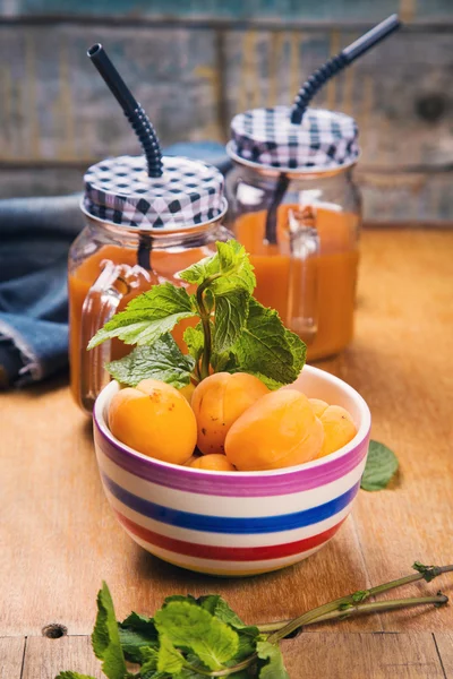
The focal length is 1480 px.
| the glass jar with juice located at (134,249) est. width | 0.067m |
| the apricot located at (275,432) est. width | 0.041m |
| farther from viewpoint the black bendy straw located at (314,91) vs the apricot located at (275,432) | the black bendy straw |
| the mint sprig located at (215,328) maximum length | 0.092m |
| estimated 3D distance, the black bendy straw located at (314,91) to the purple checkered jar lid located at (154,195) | 0.163m |
